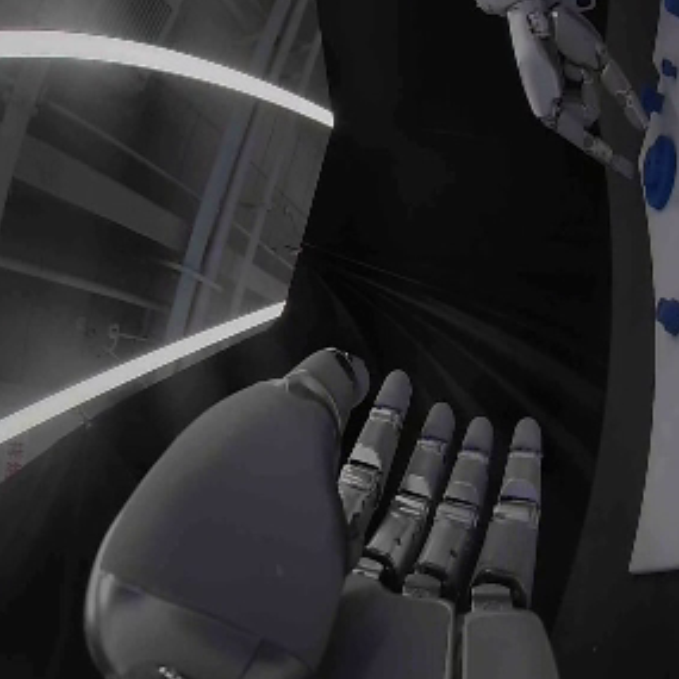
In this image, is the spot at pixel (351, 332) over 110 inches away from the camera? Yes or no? no
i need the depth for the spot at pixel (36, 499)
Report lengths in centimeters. 46.6
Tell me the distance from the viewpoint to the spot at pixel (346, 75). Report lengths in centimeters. 123.0
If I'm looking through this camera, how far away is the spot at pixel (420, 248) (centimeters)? 124.4
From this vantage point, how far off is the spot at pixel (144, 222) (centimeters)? 193.0
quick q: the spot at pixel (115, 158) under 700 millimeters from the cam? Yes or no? no
